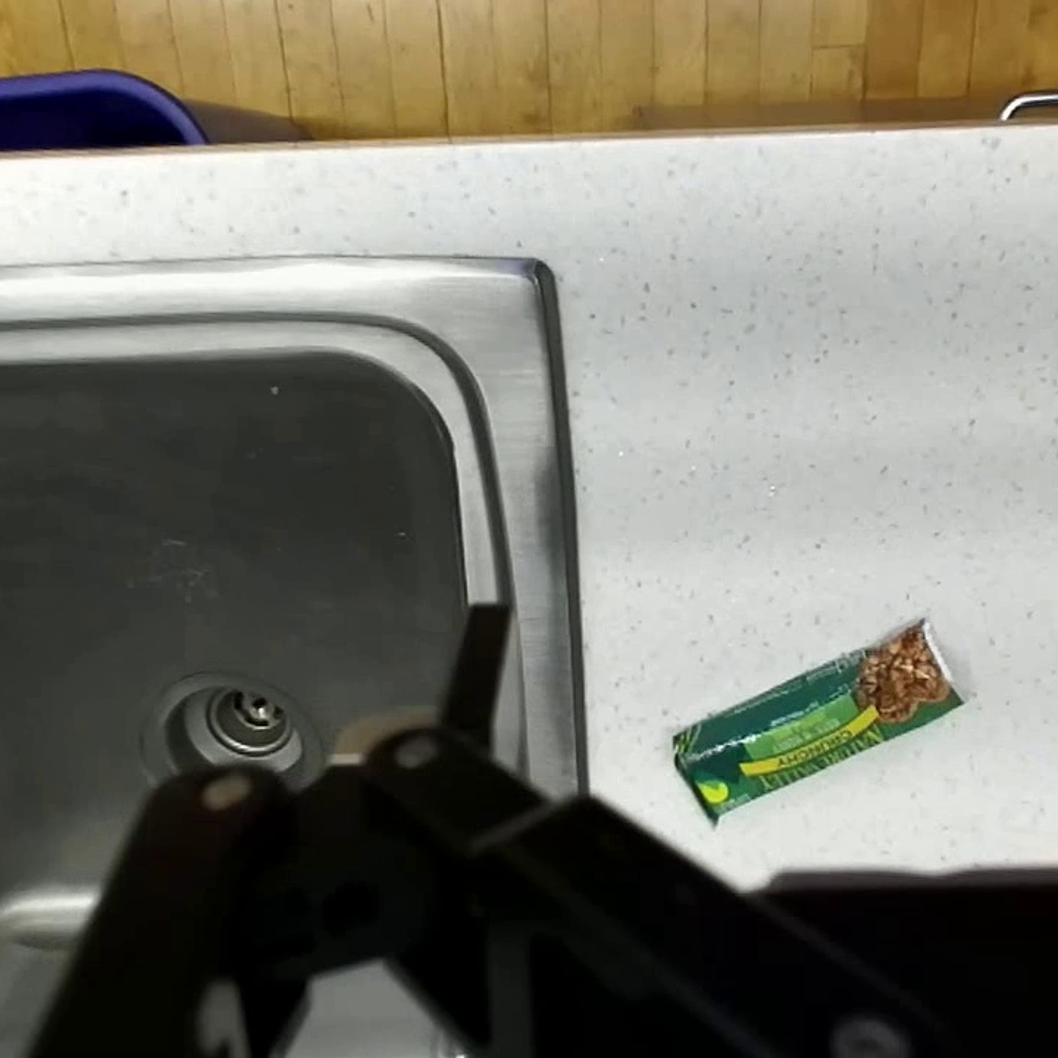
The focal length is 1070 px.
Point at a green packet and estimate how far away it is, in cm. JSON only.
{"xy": [870, 695], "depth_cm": 47.3}
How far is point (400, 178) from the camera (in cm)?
40.6
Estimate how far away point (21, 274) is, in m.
0.419
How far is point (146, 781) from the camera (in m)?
0.680
